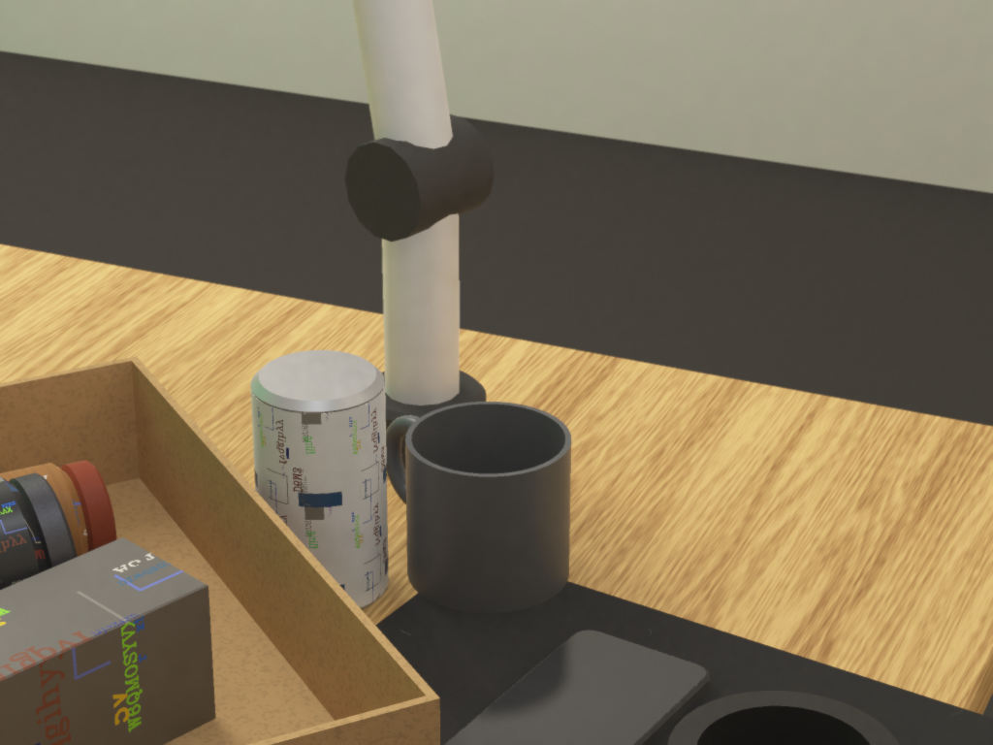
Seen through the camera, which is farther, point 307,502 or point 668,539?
point 668,539

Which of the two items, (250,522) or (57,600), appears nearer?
(57,600)

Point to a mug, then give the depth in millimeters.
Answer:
[484,516], 1221 millimeters

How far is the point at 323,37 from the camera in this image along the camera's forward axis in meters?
3.84

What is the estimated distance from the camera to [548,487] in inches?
48.37

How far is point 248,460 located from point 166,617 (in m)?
0.29

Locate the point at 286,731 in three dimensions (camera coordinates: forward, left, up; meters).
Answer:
(1.143, 0.097, -0.166)

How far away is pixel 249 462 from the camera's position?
1.39 metres

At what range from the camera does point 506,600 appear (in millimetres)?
1243

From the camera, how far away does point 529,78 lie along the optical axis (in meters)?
3.73

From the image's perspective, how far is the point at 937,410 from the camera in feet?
9.46

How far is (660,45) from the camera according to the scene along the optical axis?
142.70 inches

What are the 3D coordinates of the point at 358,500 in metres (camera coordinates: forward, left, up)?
(1.215, 0.068, -0.063)

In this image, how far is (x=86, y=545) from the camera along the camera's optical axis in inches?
48.90

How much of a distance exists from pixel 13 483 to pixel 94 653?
126mm

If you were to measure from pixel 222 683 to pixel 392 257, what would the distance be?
0.28m

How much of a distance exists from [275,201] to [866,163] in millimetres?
854
